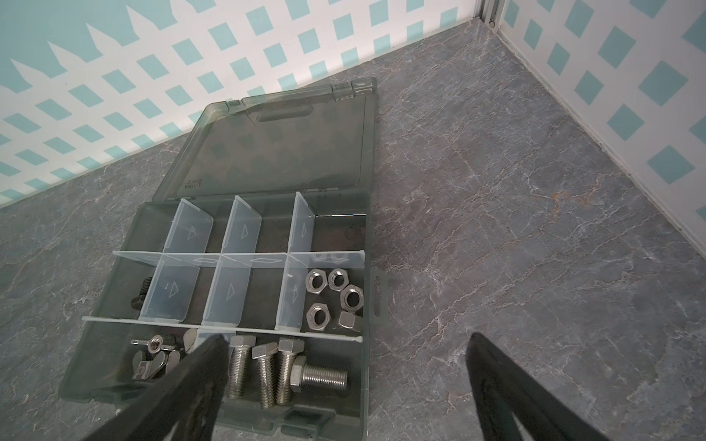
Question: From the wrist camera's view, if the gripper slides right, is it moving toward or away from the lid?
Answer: away from

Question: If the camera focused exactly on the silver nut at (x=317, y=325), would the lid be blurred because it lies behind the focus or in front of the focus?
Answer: behind the focus

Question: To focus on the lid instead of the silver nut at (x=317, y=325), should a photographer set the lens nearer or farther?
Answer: farther

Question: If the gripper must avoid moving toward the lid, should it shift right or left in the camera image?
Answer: right

